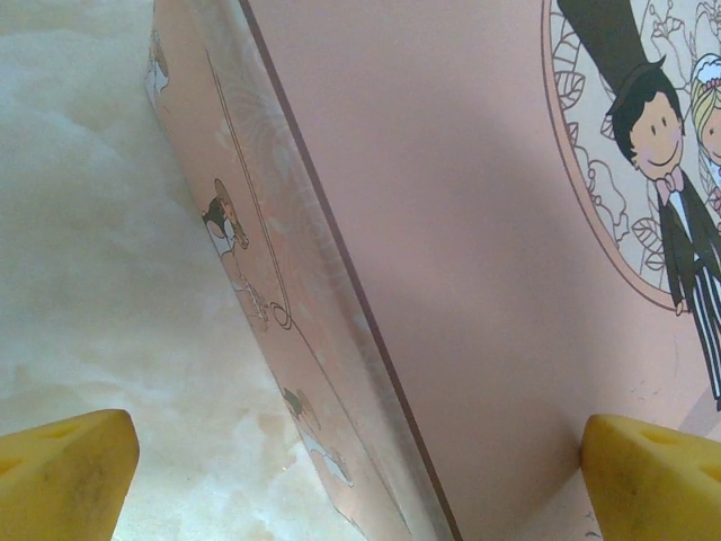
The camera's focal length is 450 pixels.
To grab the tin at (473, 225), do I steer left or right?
Right.
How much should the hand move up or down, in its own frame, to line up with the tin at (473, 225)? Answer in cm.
4 centimetres up.
